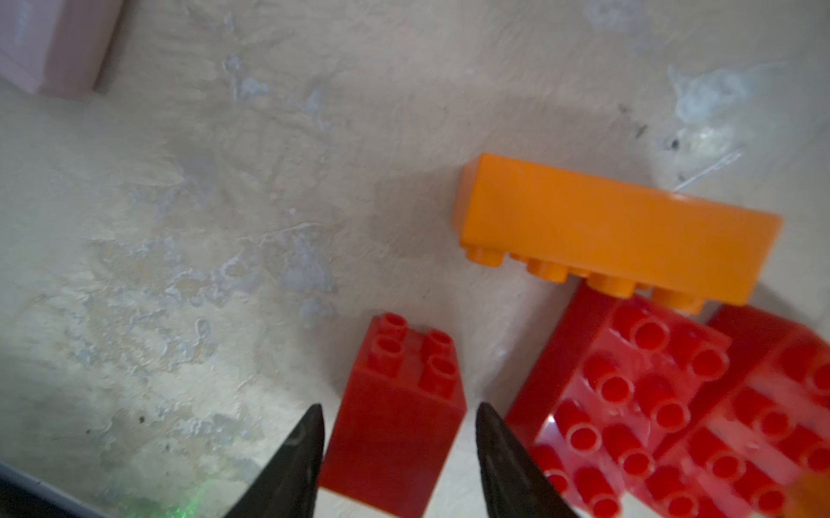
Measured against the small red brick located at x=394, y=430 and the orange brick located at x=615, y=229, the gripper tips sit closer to the small red brick.
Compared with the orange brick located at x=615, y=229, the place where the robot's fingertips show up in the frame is lower.
